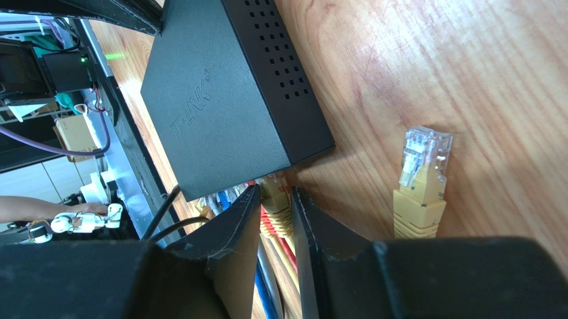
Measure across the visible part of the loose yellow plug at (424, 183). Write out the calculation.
Actual span ≈ 1.3 cm
Endpoints: (399, 181), (445, 186)
Span in pixels = sqrt((445 - 399)^2 + (186 - 181)^2) = 46 px
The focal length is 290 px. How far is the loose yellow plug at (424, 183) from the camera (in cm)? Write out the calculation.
Distance = focal length * actual span / span in pixels = 290 * 1.3 / 46 = 8.2 cm
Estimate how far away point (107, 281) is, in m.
0.032
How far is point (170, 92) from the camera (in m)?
0.180
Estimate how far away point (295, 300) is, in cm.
19.9
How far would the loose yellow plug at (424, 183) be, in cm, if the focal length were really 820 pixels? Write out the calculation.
Distance = focal length * actual span / span in pixels = 820 * 1.3 / 46 = 23.2 cm
